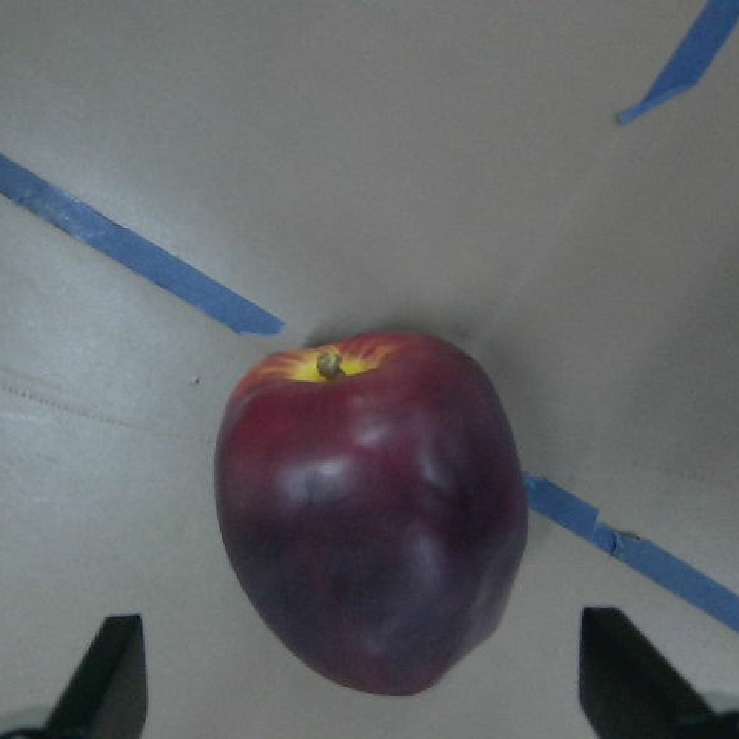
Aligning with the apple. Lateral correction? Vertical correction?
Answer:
Right by 3 mm, up by 30 mm
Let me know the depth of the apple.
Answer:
Roughly 153 mm
